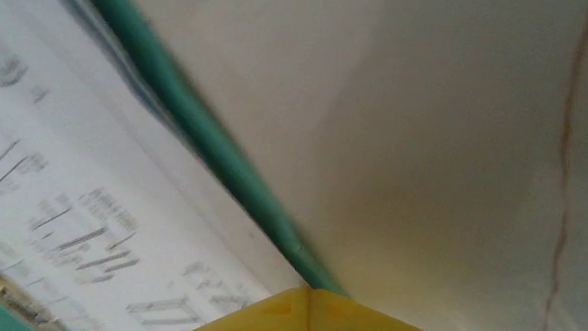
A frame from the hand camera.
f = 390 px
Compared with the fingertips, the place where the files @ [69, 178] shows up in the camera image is higher.
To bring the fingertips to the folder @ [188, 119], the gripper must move 2.5 cm left, 4.6 cm up and 0.5 cm forward.
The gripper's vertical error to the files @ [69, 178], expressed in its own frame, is 1.9 cm up.
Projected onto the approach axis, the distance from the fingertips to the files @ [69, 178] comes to 3.0 cm.
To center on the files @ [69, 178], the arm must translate left.
